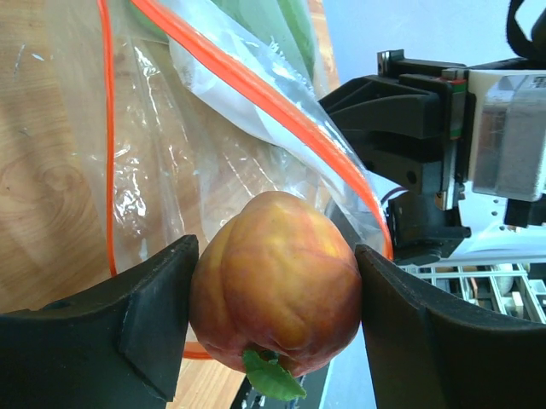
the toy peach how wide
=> 59 mm.
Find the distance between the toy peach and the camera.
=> 105 mm.
